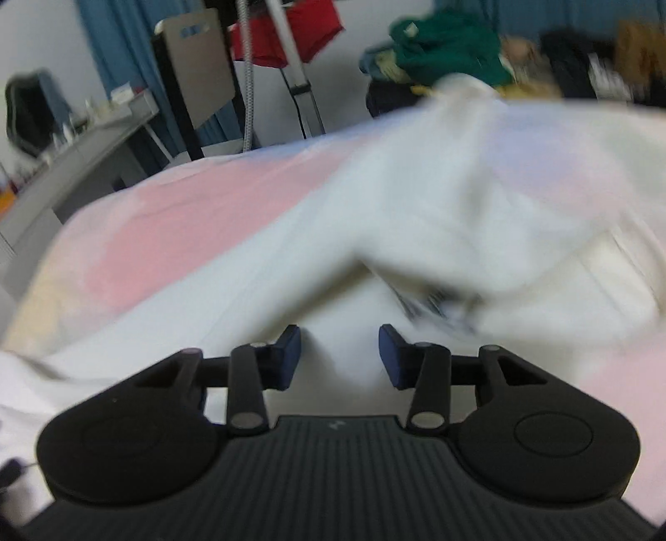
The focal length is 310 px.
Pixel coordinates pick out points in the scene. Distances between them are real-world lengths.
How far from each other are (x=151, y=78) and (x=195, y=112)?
1.140 metres

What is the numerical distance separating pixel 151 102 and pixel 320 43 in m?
1.120

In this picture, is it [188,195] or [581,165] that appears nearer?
[581,165]

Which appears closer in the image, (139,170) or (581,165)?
(581,165)

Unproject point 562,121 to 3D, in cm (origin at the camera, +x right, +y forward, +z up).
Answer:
(23.8, 24.4, 15.2)

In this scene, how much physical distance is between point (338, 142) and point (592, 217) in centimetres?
26.3

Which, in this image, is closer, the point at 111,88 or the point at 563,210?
the point at 563,210

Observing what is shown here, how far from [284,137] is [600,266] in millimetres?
1755

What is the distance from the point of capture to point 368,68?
1.113m

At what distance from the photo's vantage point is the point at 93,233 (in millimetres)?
395

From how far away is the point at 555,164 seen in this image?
0.215m

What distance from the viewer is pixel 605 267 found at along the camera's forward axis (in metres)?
0.148

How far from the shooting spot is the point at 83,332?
0.896ft

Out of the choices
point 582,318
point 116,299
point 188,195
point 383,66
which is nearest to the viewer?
point 582,318

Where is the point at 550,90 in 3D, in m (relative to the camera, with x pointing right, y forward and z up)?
(0.645, 0.682, 0.531)

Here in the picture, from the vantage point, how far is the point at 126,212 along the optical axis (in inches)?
15.49

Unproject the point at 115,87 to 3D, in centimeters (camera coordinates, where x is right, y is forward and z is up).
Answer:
(-151.4, 141.7, 117.8)

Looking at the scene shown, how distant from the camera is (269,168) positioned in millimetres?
348

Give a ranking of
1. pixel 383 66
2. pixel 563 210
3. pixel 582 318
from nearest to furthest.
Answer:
pixel 582 318, pixel 563 210, pixel 383 66

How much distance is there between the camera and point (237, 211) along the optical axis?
31.5 centimetres

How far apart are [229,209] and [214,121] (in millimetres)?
1616

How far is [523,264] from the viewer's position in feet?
0.536
